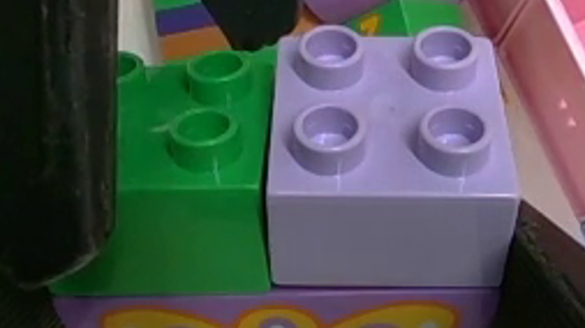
Which direction, left or right in the image, do you nudge the lilac brick @ (394,181) to move it nearer the green brick @ (188,236)?
left
Scanning the image from right to left, is the green brick @ (188,236) passed before the lilac brick @ (394,181)?
no
